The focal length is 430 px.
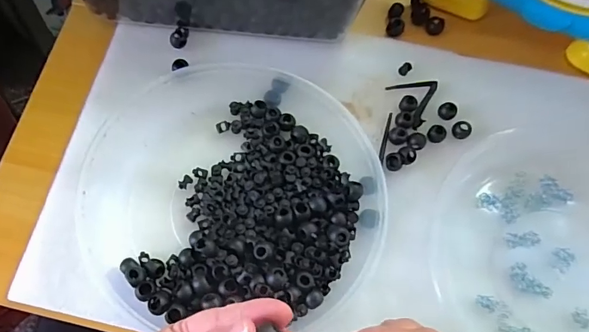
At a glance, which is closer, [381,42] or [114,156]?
[114,156]

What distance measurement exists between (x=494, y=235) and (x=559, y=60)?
8.88 inches

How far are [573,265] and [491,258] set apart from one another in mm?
63

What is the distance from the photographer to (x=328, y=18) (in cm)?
43.1

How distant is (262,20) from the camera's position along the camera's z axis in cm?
43.3

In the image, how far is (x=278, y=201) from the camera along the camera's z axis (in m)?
0.36

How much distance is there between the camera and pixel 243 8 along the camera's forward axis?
16.32 inches

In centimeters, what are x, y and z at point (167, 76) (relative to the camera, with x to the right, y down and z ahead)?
(-12.0, -8.3, 40.0)

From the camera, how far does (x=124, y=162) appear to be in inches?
13.90

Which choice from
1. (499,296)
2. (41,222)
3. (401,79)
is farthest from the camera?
(401,79)

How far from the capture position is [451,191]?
0.39 metres

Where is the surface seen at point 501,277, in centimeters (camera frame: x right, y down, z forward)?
(16.4, 9.1, 36.7)

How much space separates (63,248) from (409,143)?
307mm

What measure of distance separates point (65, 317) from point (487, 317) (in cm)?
32.7

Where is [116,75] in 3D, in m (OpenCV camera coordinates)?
(-0.166, -0.084, 0.392)

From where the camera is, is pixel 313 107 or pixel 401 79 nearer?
pixel 313 107

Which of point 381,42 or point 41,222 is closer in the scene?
point 41,222

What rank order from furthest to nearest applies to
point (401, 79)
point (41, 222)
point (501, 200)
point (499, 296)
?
1. point (401, 79)
2. point (501, 200)
3. point (499, 296)
4. point (41, 222)

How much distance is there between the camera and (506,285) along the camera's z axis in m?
0.36

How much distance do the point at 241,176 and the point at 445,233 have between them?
0.18m

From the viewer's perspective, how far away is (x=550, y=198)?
1.322 ft

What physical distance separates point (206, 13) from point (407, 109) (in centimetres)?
21.0

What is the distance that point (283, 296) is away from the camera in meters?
0.31
